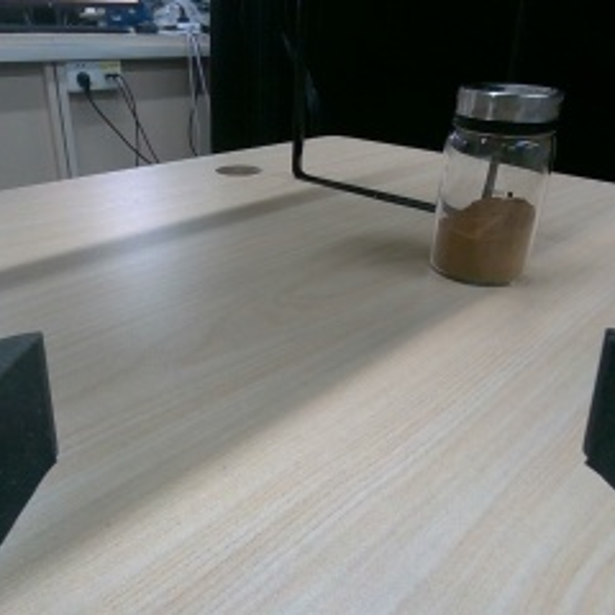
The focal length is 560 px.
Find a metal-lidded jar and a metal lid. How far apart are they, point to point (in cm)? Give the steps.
Metal-lidded jar: pixel (503, 139), depth ≈ 29.4 cm
Metal lid: pixel (516, 103), depth ≈ 28.5 cm
Difference in the image plane ≈ 1.6 cm
Depth difference = 29.4 − 28.5 = 0.9 cm
Total distance = √(difference in the image plane² + depth difference²) = √(1.6² + 0.9²) = 1.8 cm
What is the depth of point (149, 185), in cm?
52.9
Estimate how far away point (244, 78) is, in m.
1.555
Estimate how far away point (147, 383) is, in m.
0.237
